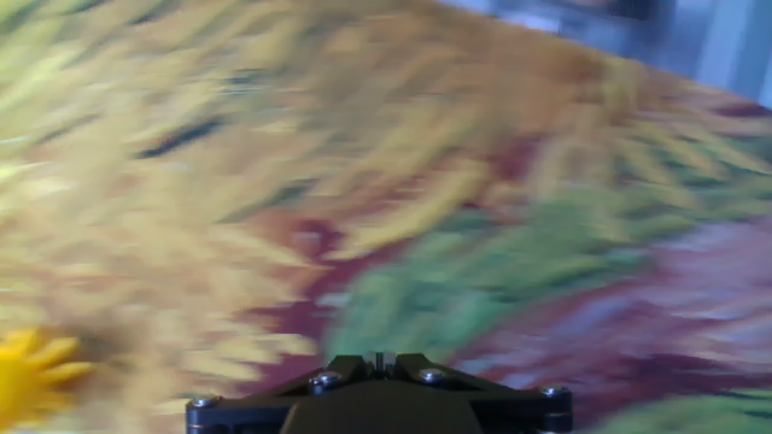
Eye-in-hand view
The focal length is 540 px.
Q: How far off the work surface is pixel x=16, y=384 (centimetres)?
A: 2.6 centimetres
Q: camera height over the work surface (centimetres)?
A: 32.3 centimetres
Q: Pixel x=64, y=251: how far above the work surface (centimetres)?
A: 0.0 centimetres
